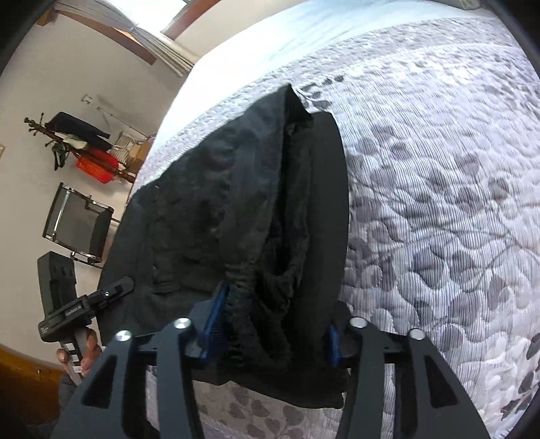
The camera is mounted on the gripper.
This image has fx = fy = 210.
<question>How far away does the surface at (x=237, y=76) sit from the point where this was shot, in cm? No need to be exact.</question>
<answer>Around 48 cm.</answer>
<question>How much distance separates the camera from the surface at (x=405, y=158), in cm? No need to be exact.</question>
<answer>Around 14 cm.</answer>
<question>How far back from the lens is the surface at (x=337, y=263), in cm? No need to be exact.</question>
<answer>Around 11 cm.</answer>
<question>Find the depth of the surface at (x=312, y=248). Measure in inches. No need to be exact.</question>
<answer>Around 5 in.</answer>
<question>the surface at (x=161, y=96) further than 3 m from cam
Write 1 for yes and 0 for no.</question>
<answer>0</answer>
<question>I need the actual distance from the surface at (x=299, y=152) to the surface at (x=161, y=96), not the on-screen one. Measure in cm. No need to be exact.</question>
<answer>Around 232 cm.</answer>
